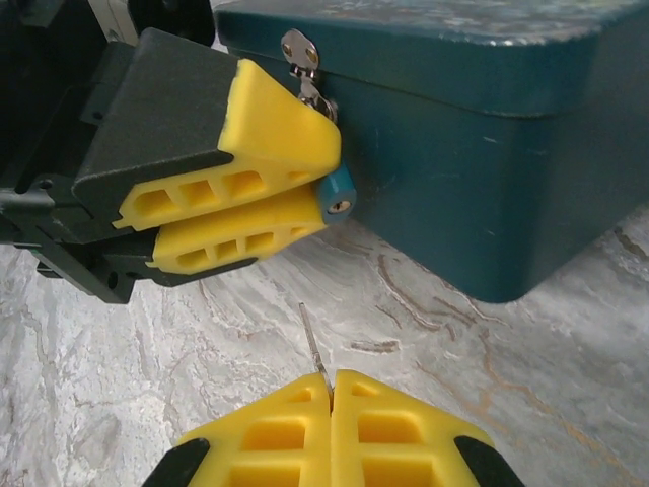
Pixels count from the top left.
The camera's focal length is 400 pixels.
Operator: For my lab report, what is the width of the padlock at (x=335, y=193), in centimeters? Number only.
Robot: 1.3
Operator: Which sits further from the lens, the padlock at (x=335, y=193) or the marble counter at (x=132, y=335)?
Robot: marble counter
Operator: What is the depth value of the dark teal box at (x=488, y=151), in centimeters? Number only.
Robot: 9.2
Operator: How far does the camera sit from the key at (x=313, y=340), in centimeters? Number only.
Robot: 19.8
